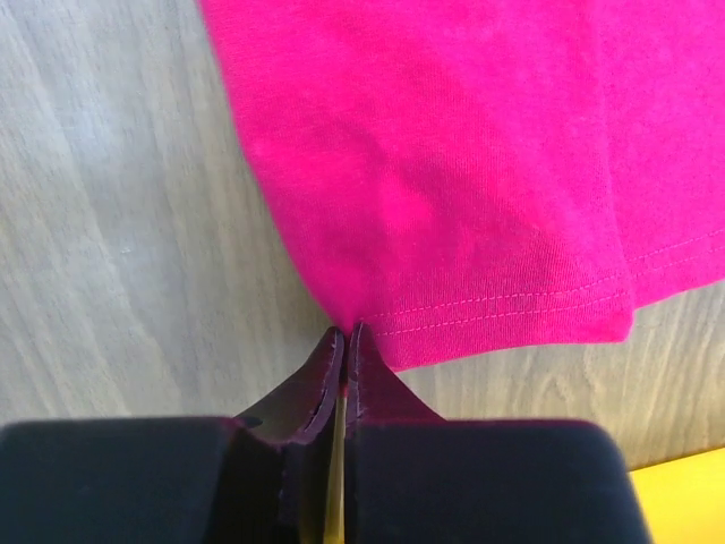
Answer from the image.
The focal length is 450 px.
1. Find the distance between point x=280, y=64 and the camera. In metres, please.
~0.114 meters
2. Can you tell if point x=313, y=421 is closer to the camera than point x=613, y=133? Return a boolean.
true
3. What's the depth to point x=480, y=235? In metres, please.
~0.141 meters
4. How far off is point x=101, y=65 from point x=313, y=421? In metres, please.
~0.100 meters
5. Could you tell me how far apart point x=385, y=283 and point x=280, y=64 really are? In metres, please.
~0.070 meters
